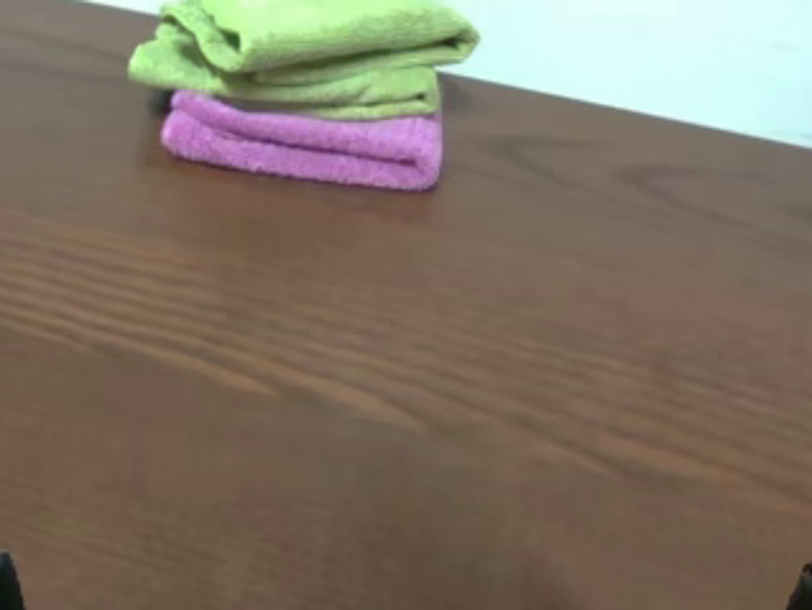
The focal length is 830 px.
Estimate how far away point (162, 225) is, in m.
0.41
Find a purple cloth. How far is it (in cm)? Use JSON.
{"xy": [381, 151], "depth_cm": 45.4}
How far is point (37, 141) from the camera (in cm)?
45.8
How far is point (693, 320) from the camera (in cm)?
40.2
